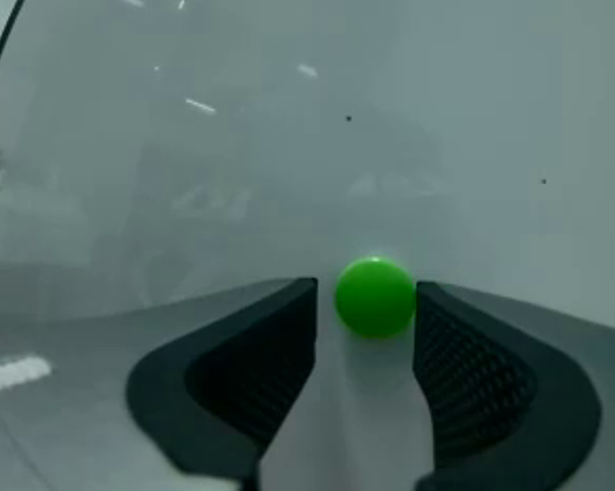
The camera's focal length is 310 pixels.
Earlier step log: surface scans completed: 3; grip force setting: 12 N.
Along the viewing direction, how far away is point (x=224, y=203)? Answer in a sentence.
The picture puts point (x=224, y=203) at a depth of 0.144m.
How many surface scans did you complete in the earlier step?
3 scans
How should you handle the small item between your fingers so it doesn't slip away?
Close your fingers gently and evenly on both sides, then lift it slowly.
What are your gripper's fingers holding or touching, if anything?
A round green object
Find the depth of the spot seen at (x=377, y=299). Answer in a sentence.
The distance from the camera to the spot seen at (x=377, y=299) comes out to 0.120m.
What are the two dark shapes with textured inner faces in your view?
Your gripper's fingers
